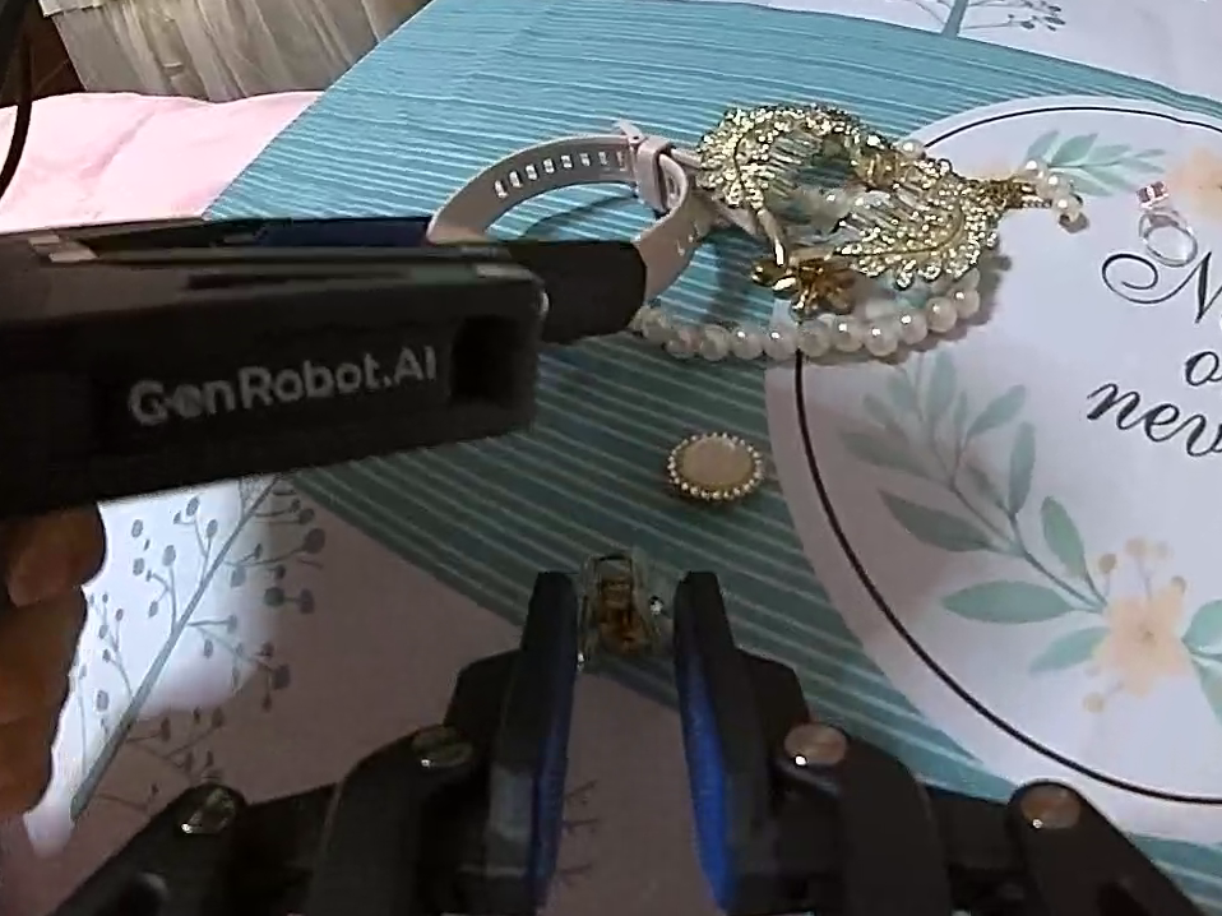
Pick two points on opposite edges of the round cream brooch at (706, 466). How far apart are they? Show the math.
Actual size ≈ 2.0 cm
Opposite edges: (665, 462), (766, 473)
Size in pixels = √((766 − 665)² + (473 − 462)²) = 102 px
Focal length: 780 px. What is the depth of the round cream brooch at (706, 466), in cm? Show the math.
Distance = focal length × actual size / size in pixels = 780 × 2.0 / 102 = 15.3 cm
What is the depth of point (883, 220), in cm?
17.6
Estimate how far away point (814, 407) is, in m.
0.159
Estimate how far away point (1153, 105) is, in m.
0.192
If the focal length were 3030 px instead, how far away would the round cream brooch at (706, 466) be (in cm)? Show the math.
Distance = focal length × actual size / size in pixels = 3030 × 2.0 / 102 = 59.4 cm
